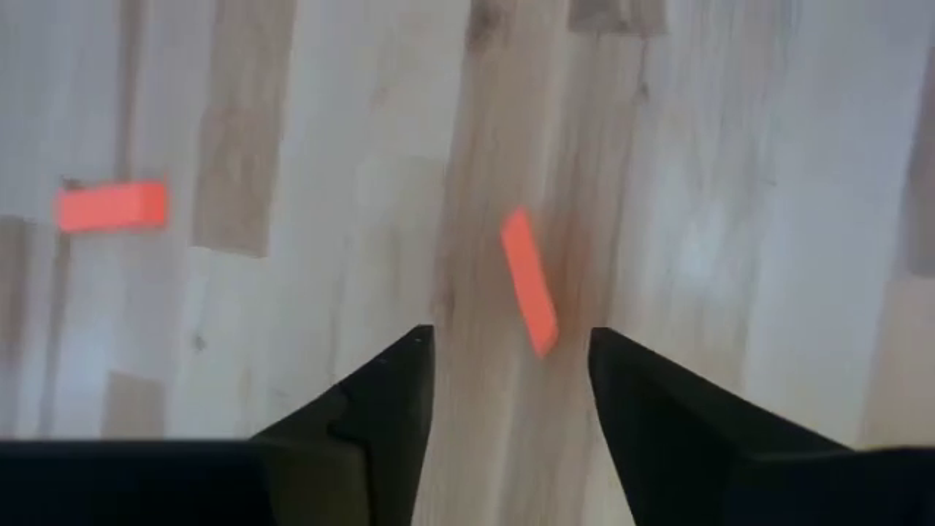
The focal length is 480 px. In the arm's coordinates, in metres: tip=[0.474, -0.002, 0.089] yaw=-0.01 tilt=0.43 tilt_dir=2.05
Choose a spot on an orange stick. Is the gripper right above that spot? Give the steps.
Orange stick: at (536, 307)
Going straight down, the gripper lands at: (541, 312)
Offset right in the picture ≈ -0.002 m
Offset up in the picture ≈ 0.002 m
Picture right, in the arm's axes = (cos(yaw), sin(yaw)) = (cos(-0.01), sin(-0.01)) = (1.000, -0.010)
Picture up, in the arm's axes = (-sin(yaw), cos(yaw)) = (0.010, 1.000)
Move = offset right × picture right + offset up × picture up = -0.002 × (1.000, -0.010) + 0.002 × (0.010, 1.000) = (-0.002, 0.002) m
New position = tip + move = (0.474, -0.002) + (-0.002, 0.002) = (0.472, 0.000) m
Length of the move = √((-0.002)² + 0.002²) = 0.003 m
Lined up (within 0.02 m)? 0.003 < 0.02, so yes
